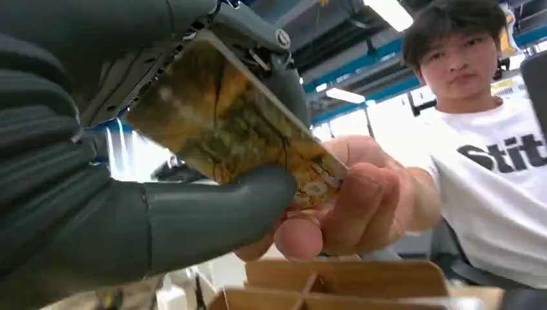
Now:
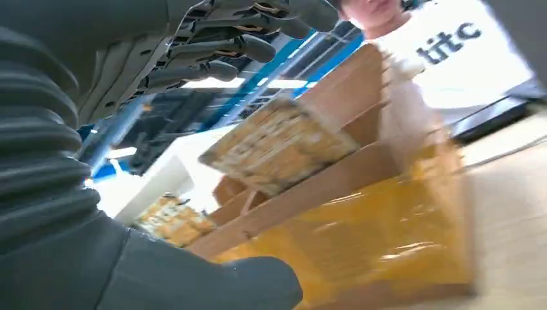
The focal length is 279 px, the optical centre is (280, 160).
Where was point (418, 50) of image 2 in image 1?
[492, 147]
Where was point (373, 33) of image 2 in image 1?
[444, 103]
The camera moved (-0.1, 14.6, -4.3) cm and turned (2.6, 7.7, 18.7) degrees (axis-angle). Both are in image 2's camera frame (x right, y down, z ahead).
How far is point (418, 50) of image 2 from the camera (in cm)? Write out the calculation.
In image 1: (492, 147)
Lens distortion: small
Without the rotation = (492, 147) rotated by (-2.6, -7.7, -18.7) degrees = (426, 104)
Shift in y = 104 - 50 = 54 px
Pixels from centre = 104 - 160 = -56 px
Depth = (focal length · move down - pixels from centre · move ahead) / shift = (279 · 14.6 - (-56) · (-4.3)) / 54 = (4073.4 - 240.8) / 54 = 3832.6 / 54 = 71.0 cm
